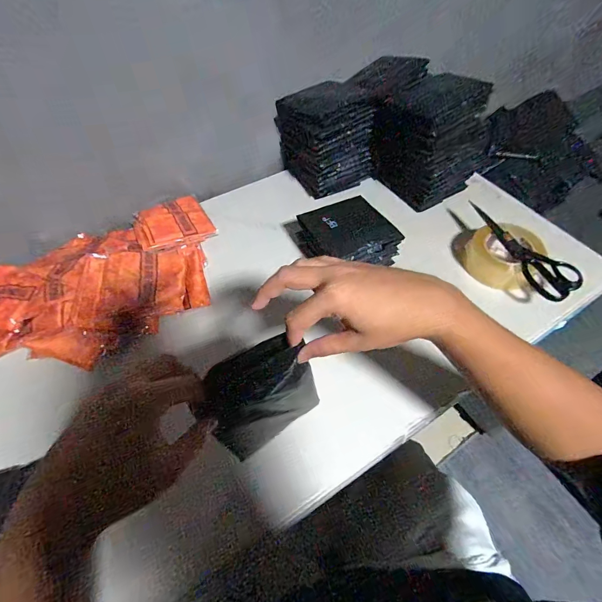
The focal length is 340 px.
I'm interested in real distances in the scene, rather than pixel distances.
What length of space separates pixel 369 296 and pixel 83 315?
462mm

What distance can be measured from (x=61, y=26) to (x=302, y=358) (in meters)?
0.621

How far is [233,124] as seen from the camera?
0.688 meters

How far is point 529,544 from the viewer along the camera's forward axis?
971 mm

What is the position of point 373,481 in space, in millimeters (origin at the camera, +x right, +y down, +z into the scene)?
(123, 309, 588)

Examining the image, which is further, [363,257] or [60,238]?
[60,238]

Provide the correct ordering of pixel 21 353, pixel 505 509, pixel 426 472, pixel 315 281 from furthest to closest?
pixel 505 509
pixel 426 472
pixel 21 353
pixel 315 281

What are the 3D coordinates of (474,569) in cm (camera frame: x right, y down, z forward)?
(25.1, 38.8, 49.7)

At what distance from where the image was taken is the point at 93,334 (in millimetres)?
523

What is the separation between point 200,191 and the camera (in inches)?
28.88

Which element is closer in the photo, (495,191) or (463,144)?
(463,144)

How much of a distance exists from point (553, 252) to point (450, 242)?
23.2 centimetres

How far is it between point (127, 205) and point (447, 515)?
80.7 centimetres

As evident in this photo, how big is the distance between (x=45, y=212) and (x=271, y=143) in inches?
17.97

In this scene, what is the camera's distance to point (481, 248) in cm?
61.8

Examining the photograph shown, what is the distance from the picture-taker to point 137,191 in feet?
2.266

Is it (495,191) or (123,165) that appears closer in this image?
(123,165)

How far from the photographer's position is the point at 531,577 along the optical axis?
960 mm

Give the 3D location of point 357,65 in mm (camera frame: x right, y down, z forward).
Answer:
(108, -451, 657)

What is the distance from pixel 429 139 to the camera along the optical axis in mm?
658

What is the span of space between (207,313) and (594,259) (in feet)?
2.375

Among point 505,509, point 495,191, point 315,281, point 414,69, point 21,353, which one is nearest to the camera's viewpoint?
point 315,281

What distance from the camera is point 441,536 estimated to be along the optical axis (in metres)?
0.529
